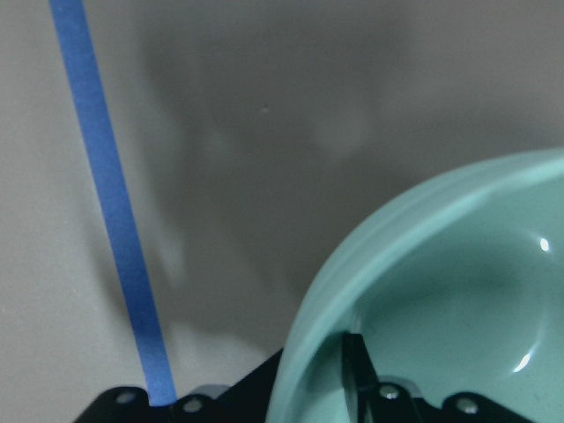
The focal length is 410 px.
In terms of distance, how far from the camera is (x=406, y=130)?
0.148 meters

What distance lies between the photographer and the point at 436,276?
0.157 m

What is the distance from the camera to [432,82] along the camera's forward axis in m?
0.146

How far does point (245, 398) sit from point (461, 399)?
0.056 meters

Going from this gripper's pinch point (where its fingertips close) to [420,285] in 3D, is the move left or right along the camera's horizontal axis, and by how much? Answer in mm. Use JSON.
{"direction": "right", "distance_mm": 40}

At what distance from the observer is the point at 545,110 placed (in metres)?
0.153

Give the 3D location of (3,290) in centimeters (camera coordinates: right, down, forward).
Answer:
(-9.9, 2.7, 14.3)

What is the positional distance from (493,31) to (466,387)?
0.137 metres

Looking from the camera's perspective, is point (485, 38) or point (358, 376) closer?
point (358, 376)

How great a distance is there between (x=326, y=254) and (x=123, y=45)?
10.0cm

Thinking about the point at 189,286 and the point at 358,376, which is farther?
the point at 189,286

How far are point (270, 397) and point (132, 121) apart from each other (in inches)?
3.80

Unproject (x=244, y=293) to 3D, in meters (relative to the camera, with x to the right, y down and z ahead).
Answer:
(-0.015, 0.031, 0.154)

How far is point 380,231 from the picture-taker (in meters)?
0.137

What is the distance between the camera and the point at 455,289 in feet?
0.524

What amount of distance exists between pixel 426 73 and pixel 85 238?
0.133 meters

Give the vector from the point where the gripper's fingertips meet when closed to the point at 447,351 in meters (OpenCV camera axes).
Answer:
(0.053, -0.002, 0.004)

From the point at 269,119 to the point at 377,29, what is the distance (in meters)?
0.048

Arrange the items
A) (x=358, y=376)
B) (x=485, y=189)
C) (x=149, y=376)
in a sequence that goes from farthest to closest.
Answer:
(x=149, y=376)
(x=485, y=189)
(x=358, y=376)

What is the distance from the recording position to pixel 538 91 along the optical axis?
151 millimetres

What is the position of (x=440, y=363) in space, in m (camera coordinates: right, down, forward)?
(0.063, 0.061, 0.165)

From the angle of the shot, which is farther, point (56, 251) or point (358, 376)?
point (56, 251)

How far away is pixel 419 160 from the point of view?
0.151 m

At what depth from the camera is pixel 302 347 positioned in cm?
12.9

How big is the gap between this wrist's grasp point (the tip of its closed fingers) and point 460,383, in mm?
61

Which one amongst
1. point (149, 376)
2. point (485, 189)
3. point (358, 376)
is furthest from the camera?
point (149, 376)
